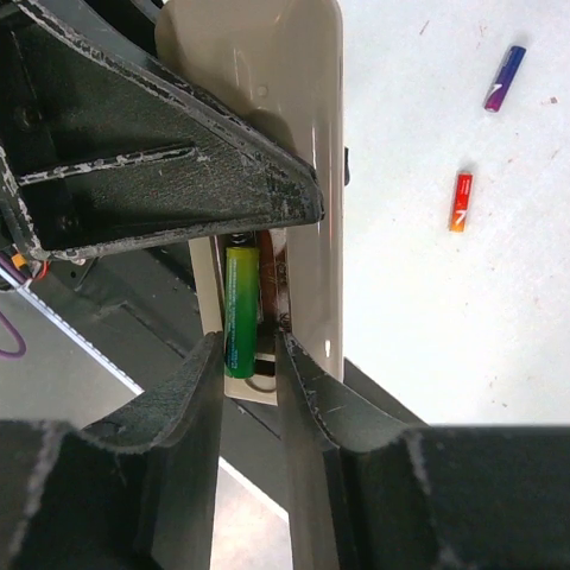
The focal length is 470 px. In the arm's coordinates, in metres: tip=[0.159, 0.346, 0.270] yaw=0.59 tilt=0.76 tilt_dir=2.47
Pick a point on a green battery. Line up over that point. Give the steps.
Green battery: pixel (241, 260)
Where the gripper would land: (249, 340)
Error right in the picture ≈ -0.001 m
Error up in the picture ≈ 0.026 m
Picture right, in the arm's axes = (cos(yaw), sin(yaw)) = (cos(0.59), sin(0.59)) = (0.831, 0.556)
Picture up, in the arm's axes = (-sin(yaw), cos(yaw)) = (-0.556, 0.831)
Move = error right · picture right + error up · picture up = -0.001 · (0.831, 0.556) + 0.026 · (-0.556, 0.831) = (-0.015, 0.021) m
Goal = tip + move = (0.159, 0.346) + (-0.015, 0.021) = (0.144, 0.367) m
Length of the move = √((-0.015)² + 0.021²) = 0.026 m
Already lined up (within 0.02 m)? 0.026 ≥ 0.02, so no
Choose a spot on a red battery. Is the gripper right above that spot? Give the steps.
Red battery: pixel (466, 178)
Where the gripper would land: (249, 340)
Error right in the picture ≈ 0.094 m
Error up in the picture ≈ 0.062 m
Picture right, in the arm's axes = (cos(yaw), sin(yaw)) = (cos(0.59), sin(0.59)) = (0.831, 0.556)
Picture up, in the arm's axes = (-sin(yaw), cos(yaw)) = (-0.556, 0.831)
Move = error right · picture right + error up · picture up = 0.094 · (0.831, 0.556) + 0.062 · (-0.556, 0.831) = (0.044, 0.104) m
Goal = tip + move = (0.159, 0.346) + (0.044, 0.104) = (0.203, 0.450) m
Length of the move = √(0.044² + 0.104²) = 0.113 m
Lined up (within 0.02 m)? 0.113 ≥ 0.02, so no
